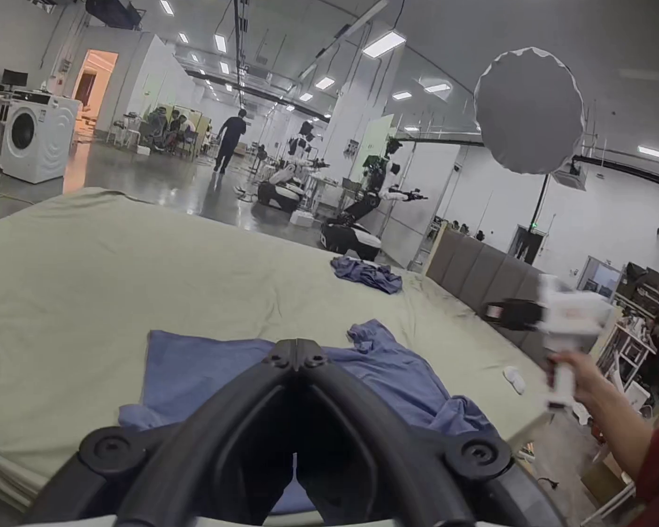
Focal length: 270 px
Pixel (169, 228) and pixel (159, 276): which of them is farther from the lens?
pixel (169, 228)
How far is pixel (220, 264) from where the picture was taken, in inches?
30.3
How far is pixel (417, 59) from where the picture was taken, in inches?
230.5
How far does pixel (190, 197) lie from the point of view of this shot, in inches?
119.7
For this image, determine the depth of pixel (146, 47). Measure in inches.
151.8
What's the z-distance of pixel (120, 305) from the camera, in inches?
16.3
